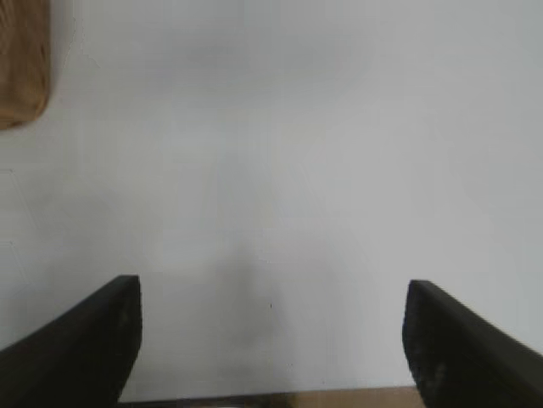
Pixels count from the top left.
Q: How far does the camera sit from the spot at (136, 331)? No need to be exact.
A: approx. 0.12 m
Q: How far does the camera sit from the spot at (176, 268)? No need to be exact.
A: approx. 0.31 m
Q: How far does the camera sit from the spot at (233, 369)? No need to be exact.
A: approx. 0.29 m
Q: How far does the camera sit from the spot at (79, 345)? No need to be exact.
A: approx. 0.09 m
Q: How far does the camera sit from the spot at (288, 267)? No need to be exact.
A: approx. 0.31 m
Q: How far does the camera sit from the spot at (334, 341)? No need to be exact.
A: approx. 0.29 m
